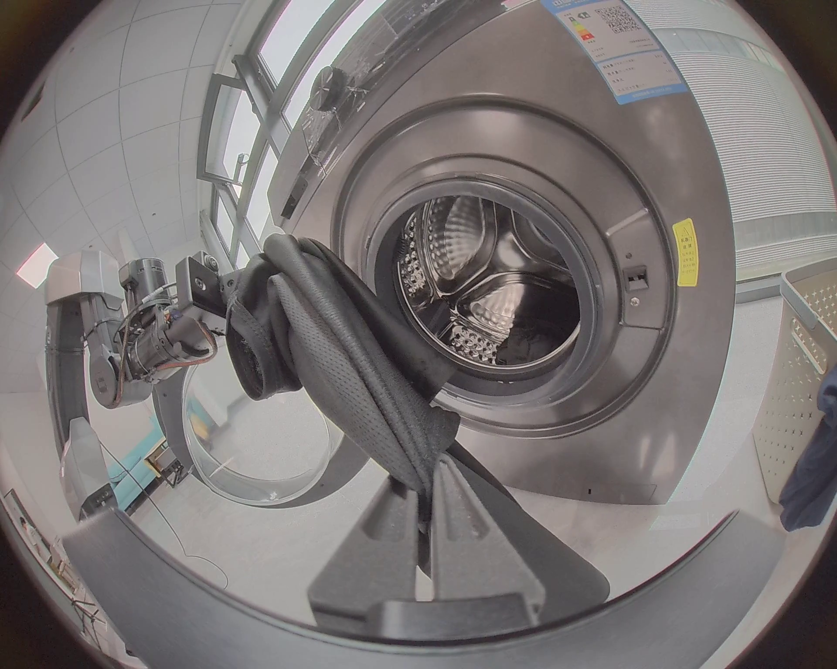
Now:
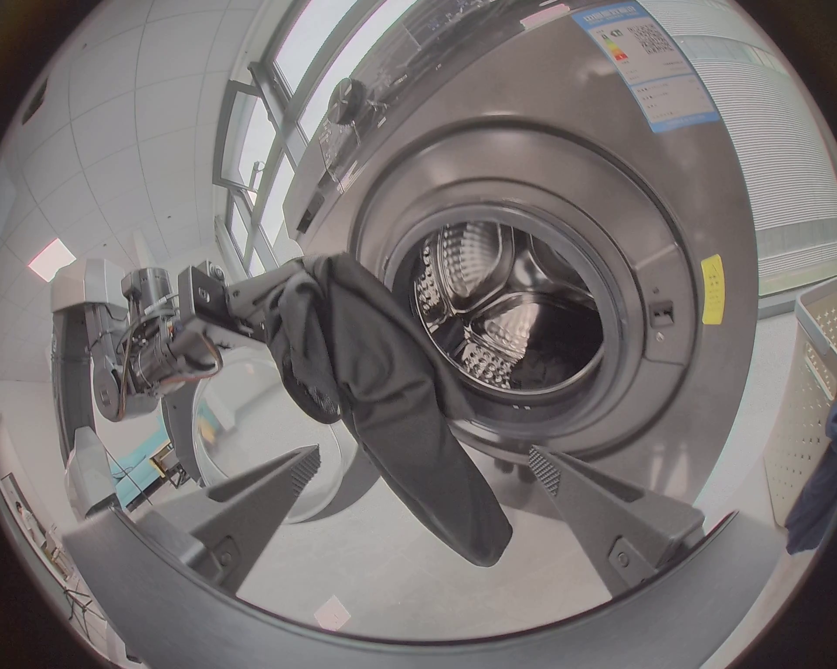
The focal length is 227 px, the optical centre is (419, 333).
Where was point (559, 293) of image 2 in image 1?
[544, 273]
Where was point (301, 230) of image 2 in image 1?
[285, 216]
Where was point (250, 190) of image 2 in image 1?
[235, 183]
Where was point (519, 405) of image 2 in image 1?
[503, 380]
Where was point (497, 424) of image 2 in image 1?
[481, 398]
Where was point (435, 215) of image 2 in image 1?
[414, 192]
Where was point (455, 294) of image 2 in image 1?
[441, 277]
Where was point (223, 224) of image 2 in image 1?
[209, 218]
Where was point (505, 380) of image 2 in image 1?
[491, 359]
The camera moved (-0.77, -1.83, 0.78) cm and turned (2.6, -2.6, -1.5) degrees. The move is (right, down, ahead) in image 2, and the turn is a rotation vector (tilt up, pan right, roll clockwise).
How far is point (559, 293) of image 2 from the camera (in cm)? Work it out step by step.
Match in image 1: (544, 273)
Lens distortion: too large to triangulate
Depth ≈ 43.2 cm
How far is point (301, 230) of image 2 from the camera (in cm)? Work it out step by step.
Match in image 1: (285, 216)
Lens distortion: too large to triangulate
Depth ≈ 36.7 cm
